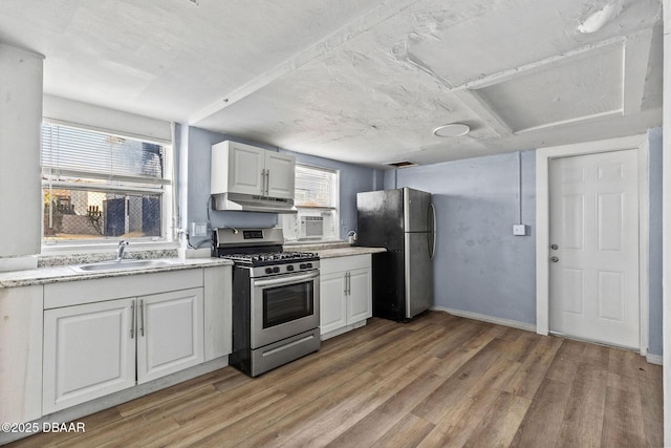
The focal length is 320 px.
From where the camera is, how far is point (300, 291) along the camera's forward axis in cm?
296

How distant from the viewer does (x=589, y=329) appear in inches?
135

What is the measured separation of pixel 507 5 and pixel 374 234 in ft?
10.4

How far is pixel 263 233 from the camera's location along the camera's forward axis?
340 centimetres

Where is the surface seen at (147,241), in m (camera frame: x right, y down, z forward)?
(-1.71, 0.16, 2.90)

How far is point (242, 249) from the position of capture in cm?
320

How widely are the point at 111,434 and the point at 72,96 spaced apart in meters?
2.38

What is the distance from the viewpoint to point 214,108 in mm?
2602

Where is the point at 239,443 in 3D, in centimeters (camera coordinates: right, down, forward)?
(-53, 122, 178)

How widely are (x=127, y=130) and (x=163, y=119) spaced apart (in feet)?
1.03

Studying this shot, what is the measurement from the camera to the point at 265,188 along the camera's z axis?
322 cm

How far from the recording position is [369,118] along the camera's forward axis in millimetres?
2762

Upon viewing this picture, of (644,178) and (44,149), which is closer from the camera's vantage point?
(44,149)

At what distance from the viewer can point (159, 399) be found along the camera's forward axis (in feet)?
7.29

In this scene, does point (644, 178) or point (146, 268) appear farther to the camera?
point (644, 178)

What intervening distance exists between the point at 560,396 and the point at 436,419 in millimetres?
1017

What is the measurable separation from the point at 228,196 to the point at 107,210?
0.99 m

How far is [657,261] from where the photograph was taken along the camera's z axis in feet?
9.35

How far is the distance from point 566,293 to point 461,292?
3.78 feet

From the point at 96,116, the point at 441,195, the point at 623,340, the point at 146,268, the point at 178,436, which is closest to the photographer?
the point at 178,436

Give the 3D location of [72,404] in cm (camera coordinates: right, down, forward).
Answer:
(-158, 109, 193)

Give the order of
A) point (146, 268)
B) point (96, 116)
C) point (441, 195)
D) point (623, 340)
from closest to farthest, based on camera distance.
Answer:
1. point (146, 268)
2. point (96, 116)
3. point (623, 340)
4. point (441, 195)

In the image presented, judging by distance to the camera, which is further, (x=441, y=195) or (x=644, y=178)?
(x=441, y=195)
